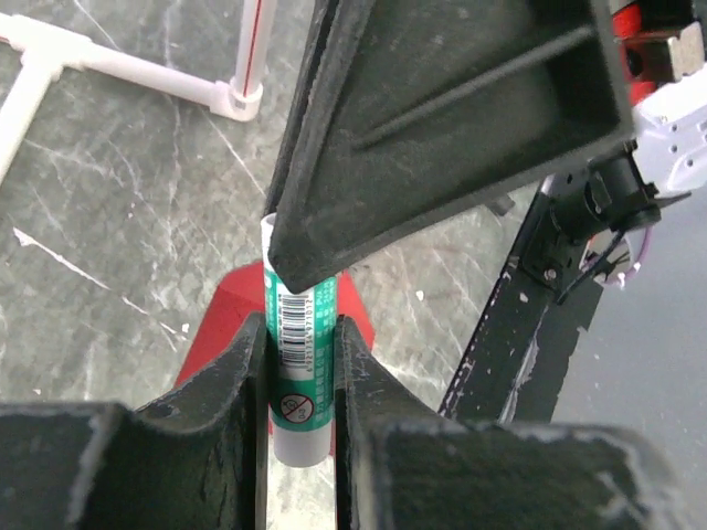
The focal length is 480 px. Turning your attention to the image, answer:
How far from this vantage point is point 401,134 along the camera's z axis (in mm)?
101

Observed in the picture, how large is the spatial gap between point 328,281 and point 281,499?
0.365 metres

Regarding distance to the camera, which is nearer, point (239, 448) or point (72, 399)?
point (239, 448)

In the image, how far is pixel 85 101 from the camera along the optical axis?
46.6 cm

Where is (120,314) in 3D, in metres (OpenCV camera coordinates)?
(-0.210, 0.044, 0.419)

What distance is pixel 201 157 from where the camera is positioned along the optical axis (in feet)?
1.602

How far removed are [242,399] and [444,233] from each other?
1.616 feet

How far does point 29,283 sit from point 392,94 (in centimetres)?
42.5

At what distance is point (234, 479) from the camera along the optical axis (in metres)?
0.062

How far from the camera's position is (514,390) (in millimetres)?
521

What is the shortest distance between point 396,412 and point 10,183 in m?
0.482

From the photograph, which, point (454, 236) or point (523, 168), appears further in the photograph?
point (454, 236)

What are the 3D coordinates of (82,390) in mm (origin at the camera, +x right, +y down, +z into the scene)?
(-231, 107, 392)

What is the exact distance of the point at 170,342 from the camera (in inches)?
16.75

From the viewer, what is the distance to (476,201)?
0.105m

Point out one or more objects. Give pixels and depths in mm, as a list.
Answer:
- green-and-white glue stick (304, 332): 122 mm

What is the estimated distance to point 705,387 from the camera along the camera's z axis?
2.006ft
